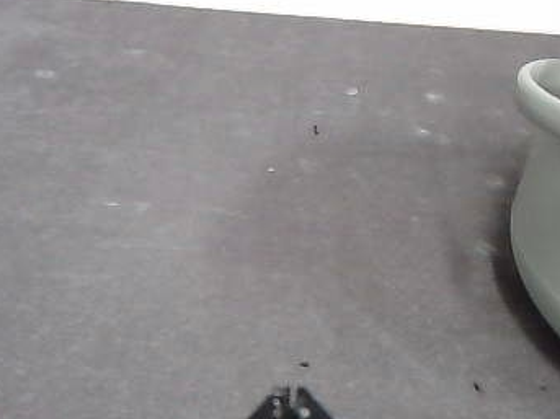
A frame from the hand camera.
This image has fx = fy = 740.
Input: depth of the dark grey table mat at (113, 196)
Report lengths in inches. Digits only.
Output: 16.8
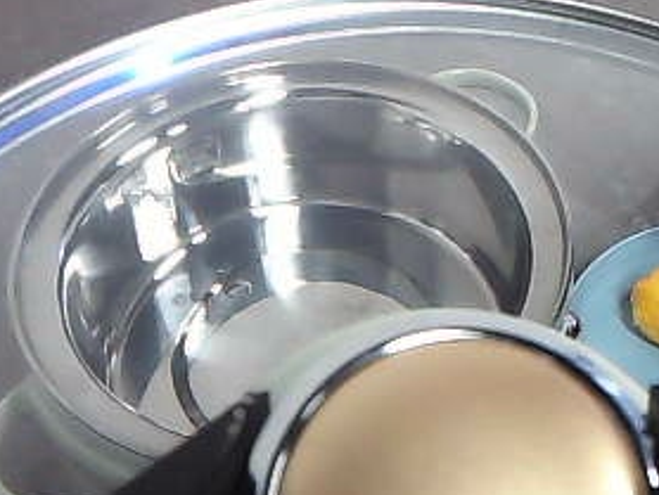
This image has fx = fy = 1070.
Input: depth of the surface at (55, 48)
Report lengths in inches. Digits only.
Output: 30.5
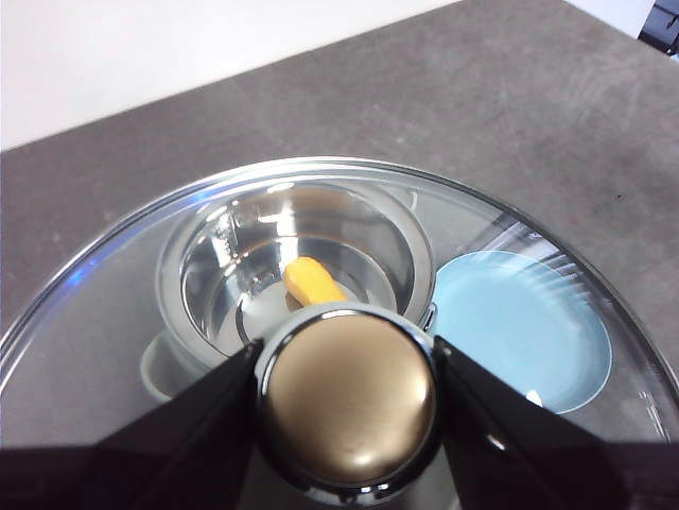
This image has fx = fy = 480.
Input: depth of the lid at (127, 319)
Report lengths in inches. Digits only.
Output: 20.9
